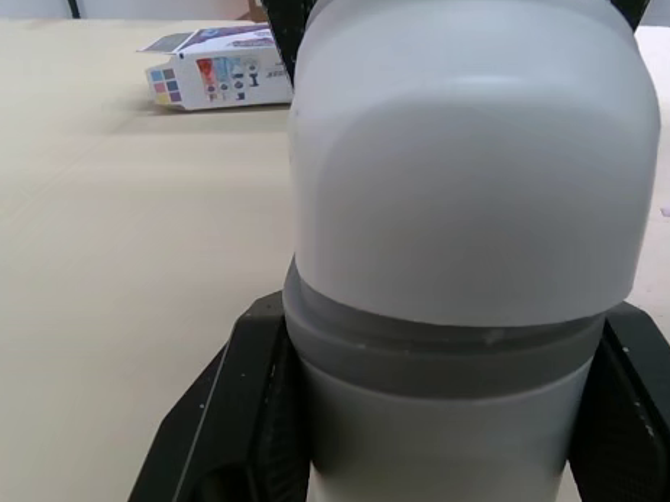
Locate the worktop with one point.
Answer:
[62, 284]

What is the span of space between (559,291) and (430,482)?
0.031 meters

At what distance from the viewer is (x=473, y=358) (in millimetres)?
61

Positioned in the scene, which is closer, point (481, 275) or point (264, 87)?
point (481, 275)

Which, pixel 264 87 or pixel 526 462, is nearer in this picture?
pixel 526 462

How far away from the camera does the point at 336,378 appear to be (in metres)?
0.068

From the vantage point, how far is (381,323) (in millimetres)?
62

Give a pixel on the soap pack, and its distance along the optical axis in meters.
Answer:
(216, 68), 0.357 meters

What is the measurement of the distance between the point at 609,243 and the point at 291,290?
0.124 ft

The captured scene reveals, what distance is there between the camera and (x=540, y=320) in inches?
2.31

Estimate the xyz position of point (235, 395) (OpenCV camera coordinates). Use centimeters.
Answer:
(-1.1, 1.7, 6.6)

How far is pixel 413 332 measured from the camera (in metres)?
0.061

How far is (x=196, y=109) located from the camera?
37.9cm

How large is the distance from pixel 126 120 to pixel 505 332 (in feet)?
1.250

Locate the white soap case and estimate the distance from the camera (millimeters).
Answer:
(473, 139), 55 millimeters

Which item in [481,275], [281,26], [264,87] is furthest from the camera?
[264,87]

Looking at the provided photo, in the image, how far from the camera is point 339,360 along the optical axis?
0.217 feet

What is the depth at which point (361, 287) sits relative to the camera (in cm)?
6.0

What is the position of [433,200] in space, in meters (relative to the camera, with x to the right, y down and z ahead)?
(0.010, -0.005, 0.056)
